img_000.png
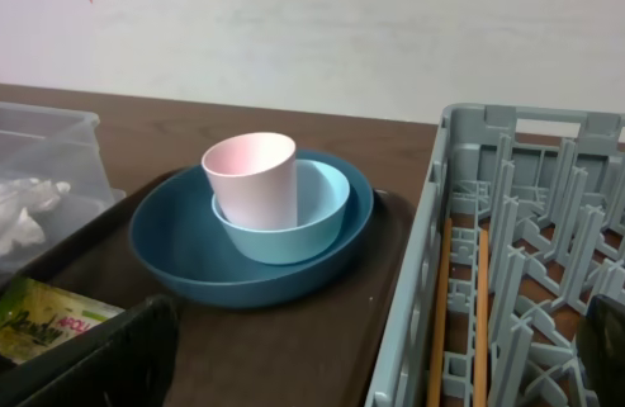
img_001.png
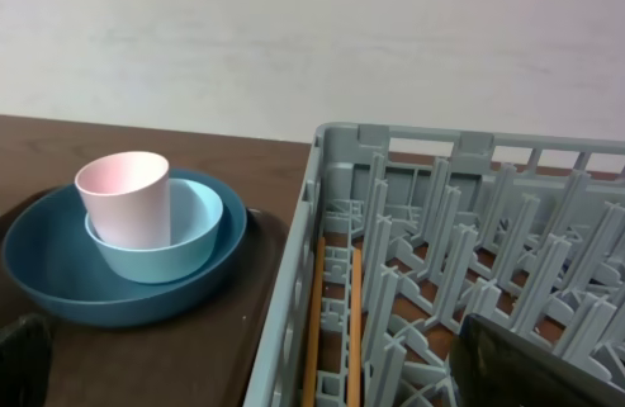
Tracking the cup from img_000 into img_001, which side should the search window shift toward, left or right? left
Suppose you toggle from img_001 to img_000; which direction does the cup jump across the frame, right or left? right
